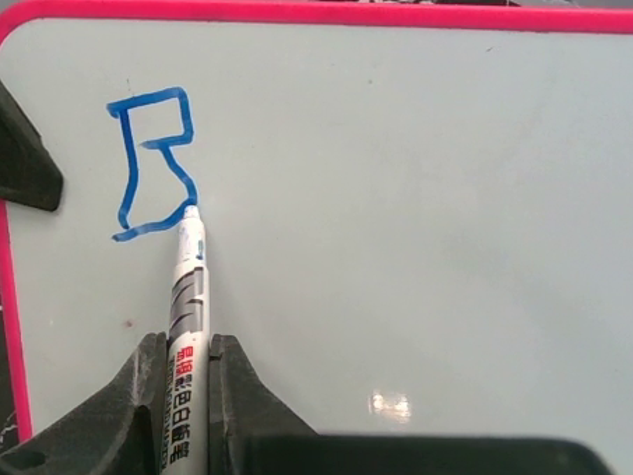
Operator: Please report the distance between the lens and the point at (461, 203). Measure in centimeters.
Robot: 18 centimetres
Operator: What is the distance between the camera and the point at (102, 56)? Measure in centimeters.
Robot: 17 centimetres
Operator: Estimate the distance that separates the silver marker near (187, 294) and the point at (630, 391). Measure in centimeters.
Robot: 14 centimetres
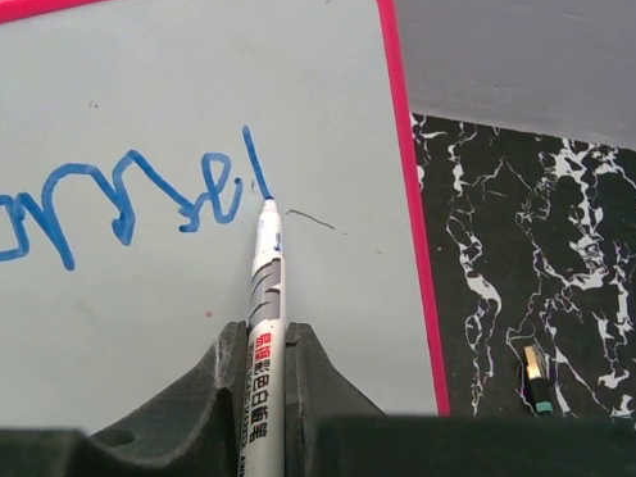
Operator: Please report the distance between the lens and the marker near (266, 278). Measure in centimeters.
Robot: 16 centimetres
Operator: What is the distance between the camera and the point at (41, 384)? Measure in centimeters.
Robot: 17 centimetres
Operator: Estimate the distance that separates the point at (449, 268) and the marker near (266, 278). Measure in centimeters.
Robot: 28 centimetres
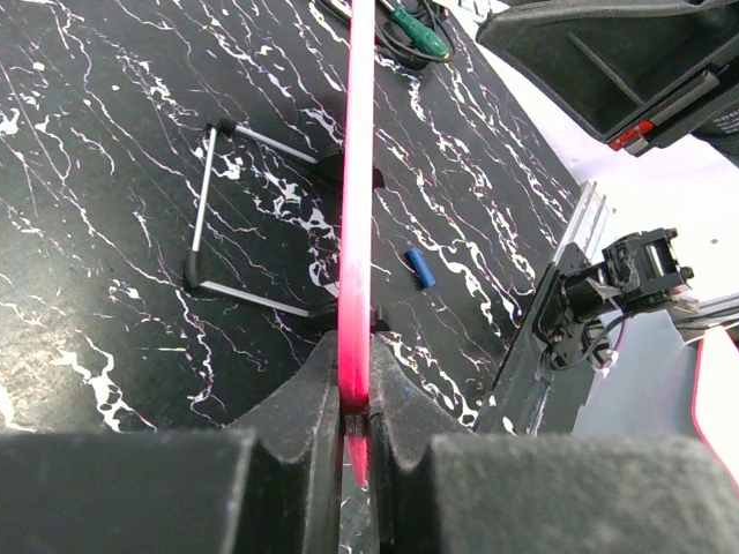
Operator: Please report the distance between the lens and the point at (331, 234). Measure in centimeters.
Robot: 45 centimetres
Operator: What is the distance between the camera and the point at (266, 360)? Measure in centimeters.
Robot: 37 centimetres
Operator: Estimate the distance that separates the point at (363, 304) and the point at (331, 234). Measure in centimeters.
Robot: 36 centimetres
